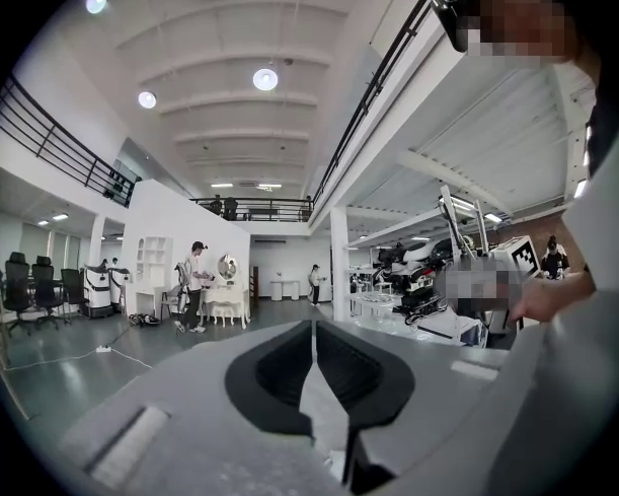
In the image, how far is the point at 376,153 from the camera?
4.952 ft

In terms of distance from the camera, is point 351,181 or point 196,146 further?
point 196,146

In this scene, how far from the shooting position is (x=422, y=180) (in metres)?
2.26

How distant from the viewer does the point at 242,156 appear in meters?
5.92

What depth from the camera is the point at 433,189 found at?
2.50 metres

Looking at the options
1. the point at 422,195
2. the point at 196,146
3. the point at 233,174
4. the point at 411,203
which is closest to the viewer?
the point at 422,195

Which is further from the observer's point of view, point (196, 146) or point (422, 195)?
point (196, 146)

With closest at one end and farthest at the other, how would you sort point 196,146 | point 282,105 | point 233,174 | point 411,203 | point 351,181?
point 351,181
point 411,203
point 282,105
point 196,146
point 233,174

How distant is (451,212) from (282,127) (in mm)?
6299

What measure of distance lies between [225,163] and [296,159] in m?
3.36

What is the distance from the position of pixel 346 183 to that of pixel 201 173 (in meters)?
7.75

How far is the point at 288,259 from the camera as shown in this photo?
548.9cm

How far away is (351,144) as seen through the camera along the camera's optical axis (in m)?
1.88

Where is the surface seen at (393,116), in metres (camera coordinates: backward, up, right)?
(-1.118, 1.328, 0.839)

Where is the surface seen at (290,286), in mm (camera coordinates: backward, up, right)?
(-5330, -1376, -689)

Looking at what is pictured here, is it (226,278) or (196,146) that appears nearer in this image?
(226,278)

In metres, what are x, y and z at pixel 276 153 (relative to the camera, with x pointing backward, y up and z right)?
(-6.002, 4.144, -1.485)

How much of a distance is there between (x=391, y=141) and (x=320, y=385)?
2027mm

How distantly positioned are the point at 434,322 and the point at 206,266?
417.5 cm

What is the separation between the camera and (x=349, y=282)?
113.32 inches

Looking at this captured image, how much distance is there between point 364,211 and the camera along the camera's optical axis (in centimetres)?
369.9

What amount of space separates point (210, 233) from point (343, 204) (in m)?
3.25

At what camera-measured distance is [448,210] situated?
2.770 feet
